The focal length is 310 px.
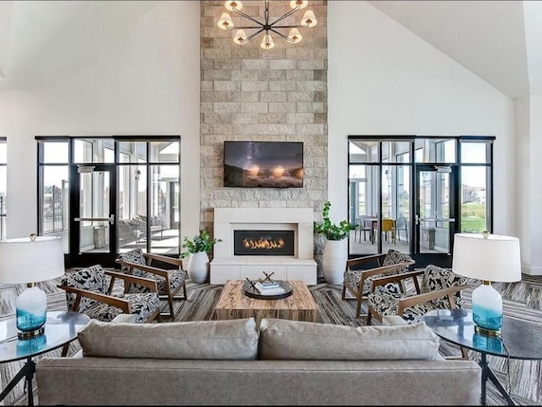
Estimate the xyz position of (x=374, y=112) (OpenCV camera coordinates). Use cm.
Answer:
(195, -171, 576)

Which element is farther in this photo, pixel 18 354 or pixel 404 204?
pixel 404 204

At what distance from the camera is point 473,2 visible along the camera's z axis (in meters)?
4.48

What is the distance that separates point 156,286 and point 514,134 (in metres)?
6.78

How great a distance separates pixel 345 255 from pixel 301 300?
246cm

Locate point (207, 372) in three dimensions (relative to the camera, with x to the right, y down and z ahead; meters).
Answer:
(-0.26, 0.69, 1.25)

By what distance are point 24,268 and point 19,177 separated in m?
5.14

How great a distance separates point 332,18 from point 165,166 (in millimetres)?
4202

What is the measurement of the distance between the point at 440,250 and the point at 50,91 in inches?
317

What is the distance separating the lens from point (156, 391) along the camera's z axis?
48.3 inches

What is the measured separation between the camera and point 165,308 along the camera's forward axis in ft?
12.6

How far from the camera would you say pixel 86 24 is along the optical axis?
5093 mm

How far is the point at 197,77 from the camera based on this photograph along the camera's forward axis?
570 centimetres

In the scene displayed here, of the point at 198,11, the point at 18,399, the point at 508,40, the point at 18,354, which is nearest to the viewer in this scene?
the point at 18,354

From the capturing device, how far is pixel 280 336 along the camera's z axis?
4.55 feet

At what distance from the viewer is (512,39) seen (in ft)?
15.3

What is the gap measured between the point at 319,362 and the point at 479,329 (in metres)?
1.41

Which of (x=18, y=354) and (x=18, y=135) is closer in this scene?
(x=18, y=354)

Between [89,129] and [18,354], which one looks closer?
[18,354]

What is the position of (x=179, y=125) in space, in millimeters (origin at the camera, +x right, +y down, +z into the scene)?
(-1714, -1456, 5730)

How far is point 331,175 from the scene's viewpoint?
18.9ft

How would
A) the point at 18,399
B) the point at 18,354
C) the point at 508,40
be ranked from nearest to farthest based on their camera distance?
the point at 18,354 → the point at 18,399 → the point at 508,40

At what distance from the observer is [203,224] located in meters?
5.59
